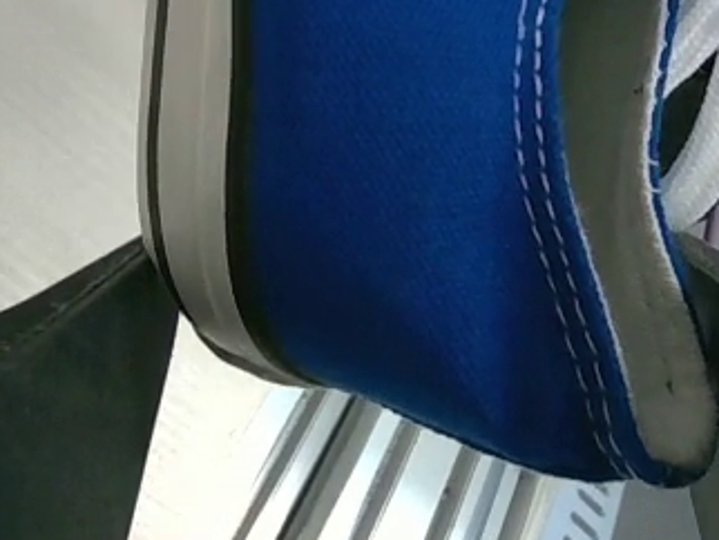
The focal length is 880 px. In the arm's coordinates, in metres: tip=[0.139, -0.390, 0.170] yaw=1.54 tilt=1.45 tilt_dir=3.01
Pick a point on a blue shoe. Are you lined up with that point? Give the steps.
Blue shoe: at (409, 201)
Where the gripper would land if lowered vertically: (77, 421)
Gap right in the picture ~ -0.028 m (as if seen from straight overhead; perspective puts the point's pixel right of the landing spot)
Gap up in the picture ~ -0.014 m (as if seen from straight overhead; perspective puts the point's pixel above the landing spot)
Picture right, in the arm's axes = (cos(yaw), sin(yaw)) = (cos(1.54), sin(1.54)) = (0.031, 1.000)
Picture up, in the arm's axes = (-sin(yaw), cos(yaw)) = (-1.000, 0.031)
Move = gap right * picture right + gap up * picture up = -0.028 * (0.031, 1.000) + (-0.014) * (-1.000, 0.031) = (0.013, -0.028) m
New position = tip + move = (0.139, -0.390) + (0.013, -0.028) = (0.152, -0.418) m
Distance to move = sqrt(0.013**2 + (-0.028)**2) = 0.031 m
Lined up (within 0.02 m)? 0.031 >= 0.02, so no
